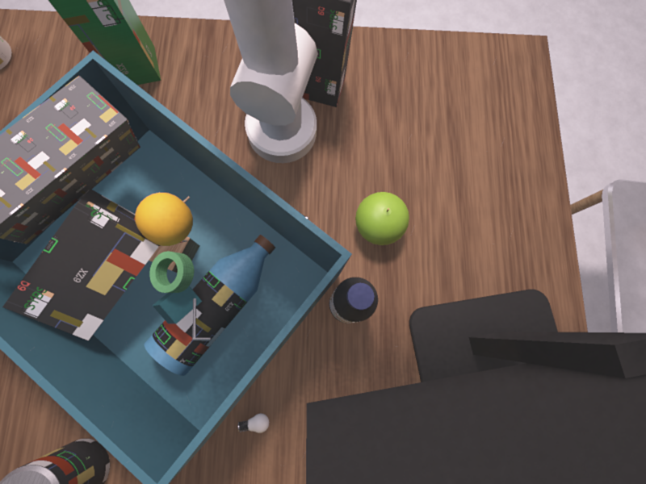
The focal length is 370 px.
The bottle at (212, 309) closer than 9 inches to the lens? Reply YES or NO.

NO

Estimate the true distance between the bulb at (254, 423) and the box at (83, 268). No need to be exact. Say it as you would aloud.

twelve inches

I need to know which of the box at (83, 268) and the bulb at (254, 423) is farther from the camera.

the bulb

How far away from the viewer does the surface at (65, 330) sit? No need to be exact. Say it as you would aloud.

eighteen inches

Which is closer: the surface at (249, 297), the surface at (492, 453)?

the surface at (492, 453)

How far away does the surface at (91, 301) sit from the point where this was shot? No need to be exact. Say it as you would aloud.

eighteen inches

